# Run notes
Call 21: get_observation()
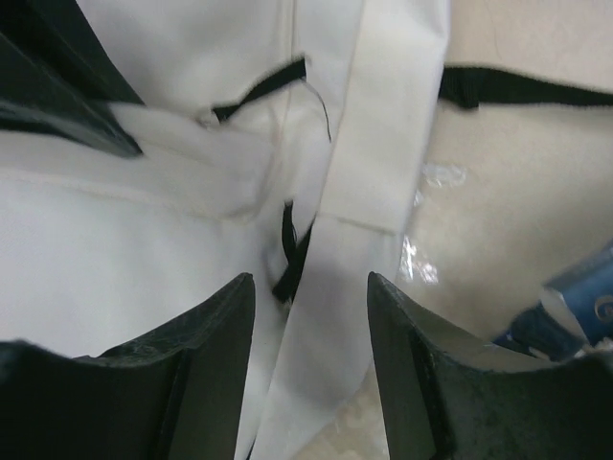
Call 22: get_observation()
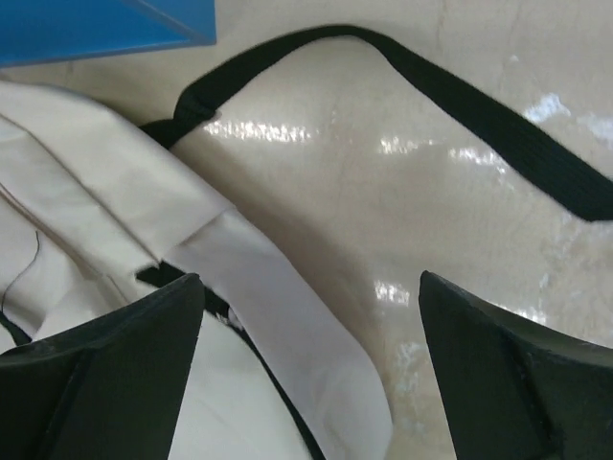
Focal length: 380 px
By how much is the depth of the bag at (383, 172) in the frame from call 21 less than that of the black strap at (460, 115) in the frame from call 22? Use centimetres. 3.5 cm
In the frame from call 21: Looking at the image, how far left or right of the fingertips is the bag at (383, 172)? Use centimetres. right 3.6 cm
